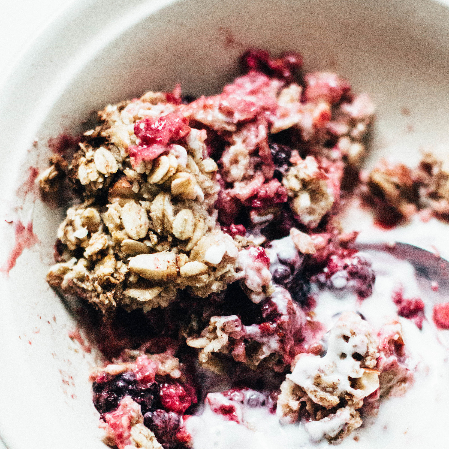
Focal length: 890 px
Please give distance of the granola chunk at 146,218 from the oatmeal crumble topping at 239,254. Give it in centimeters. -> 2.4
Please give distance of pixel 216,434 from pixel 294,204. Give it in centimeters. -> 6.1
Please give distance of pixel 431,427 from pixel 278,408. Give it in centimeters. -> 4.0
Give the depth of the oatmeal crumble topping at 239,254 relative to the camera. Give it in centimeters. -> 21.5
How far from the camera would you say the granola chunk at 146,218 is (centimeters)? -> 20.9
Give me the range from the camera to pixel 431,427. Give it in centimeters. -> 22.7
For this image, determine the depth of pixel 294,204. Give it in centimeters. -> 22.6
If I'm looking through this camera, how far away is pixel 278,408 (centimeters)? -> 22.1
